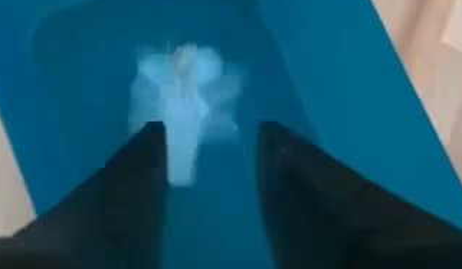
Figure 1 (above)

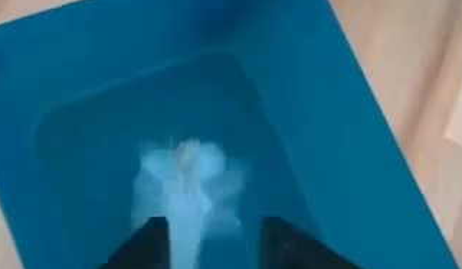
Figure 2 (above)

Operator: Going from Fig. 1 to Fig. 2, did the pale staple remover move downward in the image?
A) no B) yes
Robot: B) yes
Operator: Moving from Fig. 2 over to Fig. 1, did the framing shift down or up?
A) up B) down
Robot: B) down
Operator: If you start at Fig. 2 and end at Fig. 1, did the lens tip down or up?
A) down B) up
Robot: A) down
